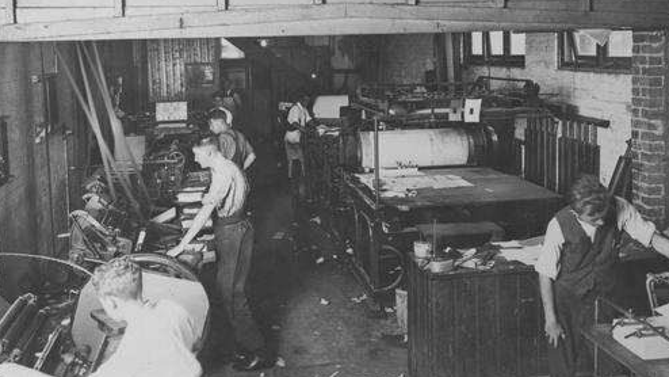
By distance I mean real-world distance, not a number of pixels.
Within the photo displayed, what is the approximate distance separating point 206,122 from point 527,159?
18.5 ft

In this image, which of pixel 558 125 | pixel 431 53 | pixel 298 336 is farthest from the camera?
pixel 431 53

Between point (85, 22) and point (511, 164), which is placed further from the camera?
point (511, 164)

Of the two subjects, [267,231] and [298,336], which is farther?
[267,231]

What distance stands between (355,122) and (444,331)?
4.89 m

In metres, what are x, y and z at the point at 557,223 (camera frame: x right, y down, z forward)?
(1.50, 0.23, 5.36)

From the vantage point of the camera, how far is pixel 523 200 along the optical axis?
28.2 ft

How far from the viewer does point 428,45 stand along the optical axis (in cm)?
1598

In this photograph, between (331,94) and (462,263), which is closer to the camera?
(462,263)

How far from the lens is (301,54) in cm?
1908

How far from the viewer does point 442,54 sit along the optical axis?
14338 mm

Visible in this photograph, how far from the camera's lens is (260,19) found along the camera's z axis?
649 centimetres

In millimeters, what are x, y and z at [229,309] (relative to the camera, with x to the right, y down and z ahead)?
(-964, 1114, 7254)

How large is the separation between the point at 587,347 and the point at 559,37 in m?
5.40

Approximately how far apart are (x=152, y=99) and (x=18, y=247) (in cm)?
910

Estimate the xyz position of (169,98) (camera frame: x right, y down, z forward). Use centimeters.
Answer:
(-362, -198, 1737)

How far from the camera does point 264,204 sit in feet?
50.9

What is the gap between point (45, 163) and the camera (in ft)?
32.7

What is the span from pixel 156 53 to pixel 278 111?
135 inches

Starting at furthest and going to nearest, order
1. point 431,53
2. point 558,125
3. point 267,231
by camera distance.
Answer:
point 431,53
point 267,231
point 558,125

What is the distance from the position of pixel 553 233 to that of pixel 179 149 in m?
7.88

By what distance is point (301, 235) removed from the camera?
41.5ft

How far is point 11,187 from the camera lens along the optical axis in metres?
8.36
